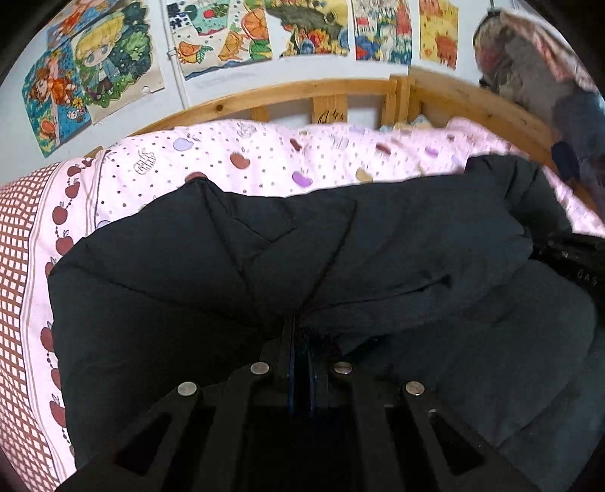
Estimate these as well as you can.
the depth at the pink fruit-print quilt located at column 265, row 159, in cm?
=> ~19.4 centimetres
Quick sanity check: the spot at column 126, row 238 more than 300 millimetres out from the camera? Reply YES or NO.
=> NO
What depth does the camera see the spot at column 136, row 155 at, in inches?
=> ~6.1 inches
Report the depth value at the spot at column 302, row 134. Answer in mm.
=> ~222 millimetres
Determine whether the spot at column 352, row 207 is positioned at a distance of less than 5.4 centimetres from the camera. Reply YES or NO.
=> NO
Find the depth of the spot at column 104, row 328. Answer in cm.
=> ~9.1 centimetres
